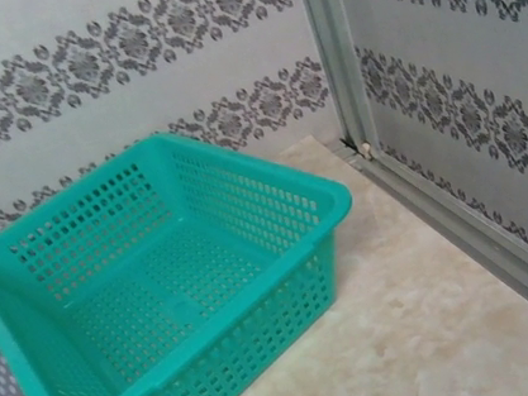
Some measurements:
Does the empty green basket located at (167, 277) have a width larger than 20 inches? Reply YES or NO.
NO.
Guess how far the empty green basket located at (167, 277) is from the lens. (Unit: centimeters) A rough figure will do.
55 centimeters.
